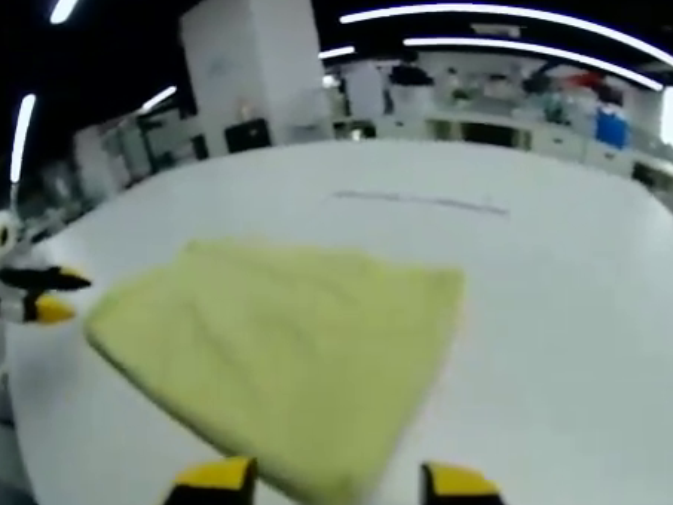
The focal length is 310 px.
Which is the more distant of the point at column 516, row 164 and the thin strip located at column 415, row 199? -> the point at column 516, row 164
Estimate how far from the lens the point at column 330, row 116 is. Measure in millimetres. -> ~2541 millimetres
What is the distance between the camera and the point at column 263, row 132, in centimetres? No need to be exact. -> ~258 centimetres
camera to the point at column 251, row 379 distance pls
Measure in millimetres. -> ~189 millimetres
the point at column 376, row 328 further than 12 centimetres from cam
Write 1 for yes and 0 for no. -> 1
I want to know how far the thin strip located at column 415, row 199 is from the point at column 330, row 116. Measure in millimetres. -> ~2362 millimetres
